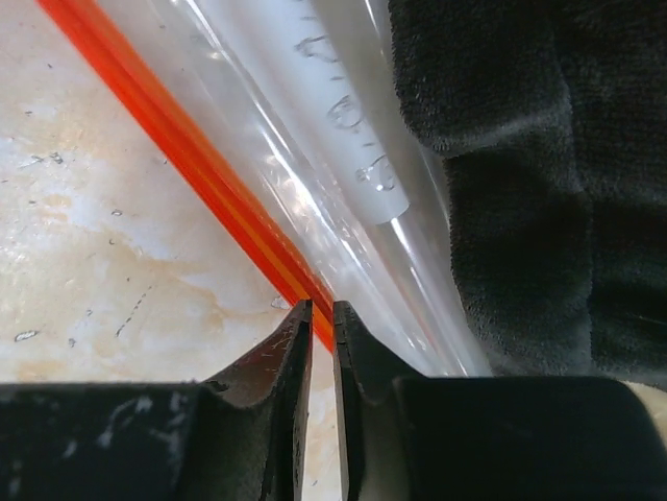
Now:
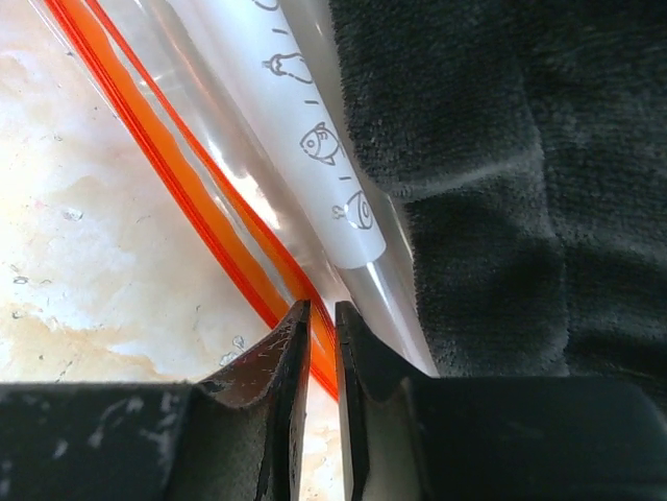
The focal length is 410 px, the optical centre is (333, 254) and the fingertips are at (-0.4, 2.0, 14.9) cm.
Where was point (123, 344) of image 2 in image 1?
[193, 276]
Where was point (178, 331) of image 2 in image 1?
[239, 269]
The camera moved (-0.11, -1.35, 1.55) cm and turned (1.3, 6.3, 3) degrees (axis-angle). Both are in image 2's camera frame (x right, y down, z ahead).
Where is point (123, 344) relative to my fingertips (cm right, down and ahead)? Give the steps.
Same point in image 1: (193, 276)
Lens distortion: small
With the camera's turn undone = (193, 276) rotated by (-1.3, -6.3, -3) degrees = (142, 295)
Parallax in y = 295 - 344 = -49 px
Pixels from centre = 295 - 254 = 41 px
Depth = (focal length * move down - pixels from centre * move ahead) / parallax = (410 * (-1.35) - 41 * 1.55) / (-49) = (-553.5 - 63.55) / (-49) = -617.05 / (-49) = 12.6 cm
Right of the camera = (x - centre x) * depth / focal length = (123 - 333) * 12.6 / 410 = -6.5 cm
Down from the camera = (y - centre y) * depth / focal length = (344 - 254) * 12.6 / 410 = 2.8 cm
Offset = (right, down, depth) - fingertips = (-6.5, 2.8, 12.6) - (-0.4, 2.0, 14.9) = (-6.1, 0.8, -2.3) cm
Between the fingers? no
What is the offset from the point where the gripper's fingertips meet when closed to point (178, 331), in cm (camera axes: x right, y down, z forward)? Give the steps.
Same point in image 1: (239, 269)
Lens distortion: small
With the camera's turn undone = (239, 269) rotated by (-1.3, -6.3, -3) degrees = (191, 285)
Parallax in y = 285 - 331 = -46 px
Pixels from centre = 285 - 254 = 31 px
Depth = (focal length * move down - pixels from centre * move ahead) / parallax = (410 * (-1.35) - 31 * 1.55) / (-46) = (-553.5 - 48.05) / (-46) = -601.55 / (-46) = 13.1 cm
Right of the camera = (x - centre x) * depth / focal length = (178 - 333) * 13.1 / 410 = -5.0 cm
Down from the camera = (y - centre y) * depth / focal length = (331 - 254) * 13.1 / 410 = 2.5 cm
Offset = (right, down, depth) - fingertips = (-5.0, 2.5, 13.1) - (-0.4, 2.0, 14.9) = (-4.6, 0.5, -1.8) cm
Between the fingers? maybe
